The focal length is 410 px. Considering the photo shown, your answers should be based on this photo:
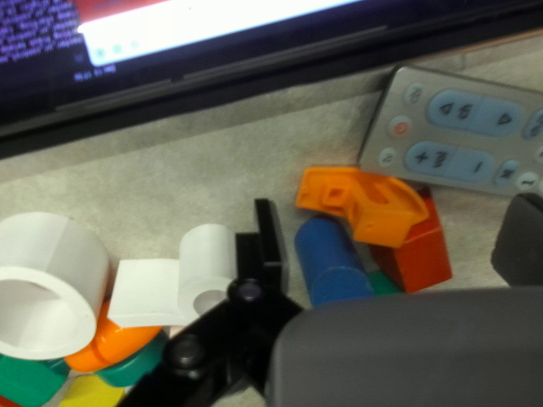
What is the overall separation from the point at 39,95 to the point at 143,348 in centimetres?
15.6

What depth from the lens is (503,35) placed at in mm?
178

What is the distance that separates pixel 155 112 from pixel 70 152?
4.4 centimetres

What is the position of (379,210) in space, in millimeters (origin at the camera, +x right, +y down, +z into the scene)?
(46, 3, 177)

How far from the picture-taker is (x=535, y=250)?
138 mm

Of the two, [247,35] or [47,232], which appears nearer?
[247,35]

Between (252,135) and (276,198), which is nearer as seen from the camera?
(252,135)

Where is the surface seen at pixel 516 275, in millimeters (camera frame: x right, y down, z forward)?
(85, 25, 147)

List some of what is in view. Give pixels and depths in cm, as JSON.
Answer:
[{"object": "lit screen", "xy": [109, 52], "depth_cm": 14.4}, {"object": "red wedge", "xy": [417, 248], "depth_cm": 20.3}]

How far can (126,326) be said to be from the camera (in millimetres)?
192

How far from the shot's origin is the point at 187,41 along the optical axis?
0.15 meters

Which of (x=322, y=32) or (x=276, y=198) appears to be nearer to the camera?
(x=322, y=32)

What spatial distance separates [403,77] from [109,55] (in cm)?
11.2

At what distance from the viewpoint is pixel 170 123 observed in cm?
17.7

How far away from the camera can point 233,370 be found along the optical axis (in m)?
0.11

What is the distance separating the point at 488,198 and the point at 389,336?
0.600 ft

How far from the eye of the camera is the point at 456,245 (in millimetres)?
248

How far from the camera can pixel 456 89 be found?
0.552 feet
